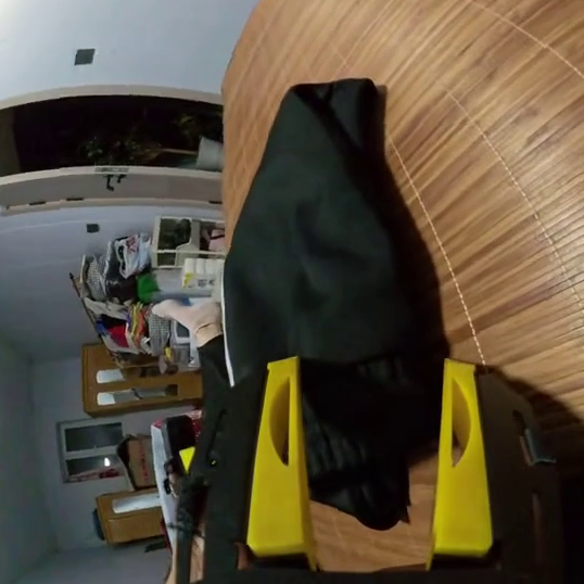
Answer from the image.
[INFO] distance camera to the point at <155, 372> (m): 4.60
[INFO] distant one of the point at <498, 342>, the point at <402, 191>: point at <402, 191>
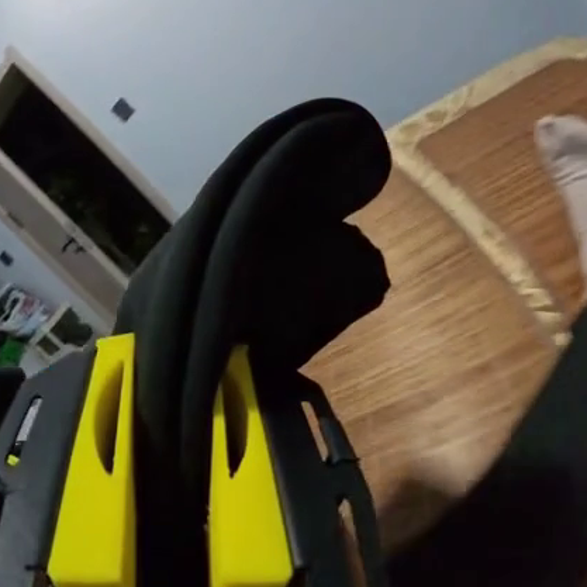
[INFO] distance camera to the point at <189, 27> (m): 1.79
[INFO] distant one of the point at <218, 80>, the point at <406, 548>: point at <218, 80>
